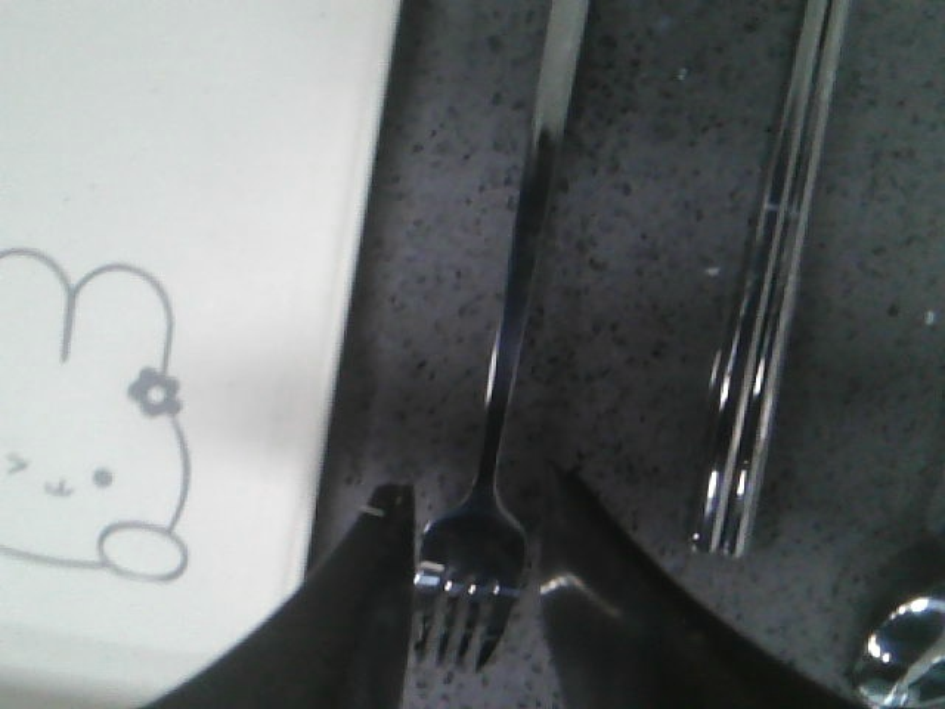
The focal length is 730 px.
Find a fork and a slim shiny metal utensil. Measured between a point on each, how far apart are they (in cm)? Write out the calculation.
Fork: at (470, 569), depth ≈ 17.4 cm
Slim shiny metal utensil: at (746, 372), depth ≈ 17.2 cm
Gap in the image plane ≈ 8.0 cm
Depth gap = 17.4 - 17.2 = 0.2 cm
Distance = √(gap in the image plane² + depth gap²) = √(8.0² + 0.2²) = 8.0 cm
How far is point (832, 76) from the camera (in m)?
0.163
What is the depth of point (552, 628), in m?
0.110
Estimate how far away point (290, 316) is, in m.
0.167
